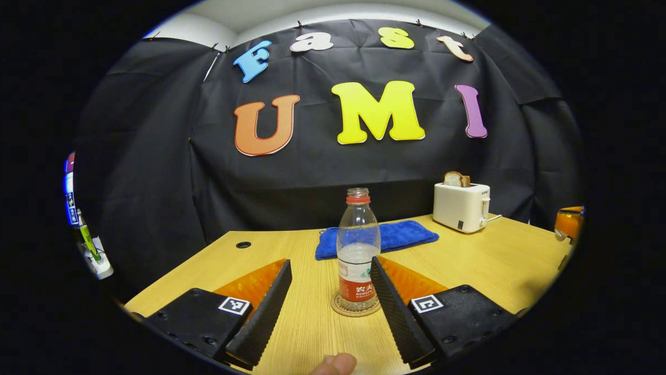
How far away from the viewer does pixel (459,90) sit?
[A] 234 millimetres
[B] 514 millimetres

B

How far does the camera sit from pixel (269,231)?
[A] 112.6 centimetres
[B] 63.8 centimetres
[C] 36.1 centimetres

B

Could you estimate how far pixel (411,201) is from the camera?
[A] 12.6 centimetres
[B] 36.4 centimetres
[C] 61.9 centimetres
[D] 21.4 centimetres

C

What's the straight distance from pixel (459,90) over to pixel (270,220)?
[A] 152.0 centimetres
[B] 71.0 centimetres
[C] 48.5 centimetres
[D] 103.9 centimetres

D

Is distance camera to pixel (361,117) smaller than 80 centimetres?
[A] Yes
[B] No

A

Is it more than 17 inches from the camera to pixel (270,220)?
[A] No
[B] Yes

B

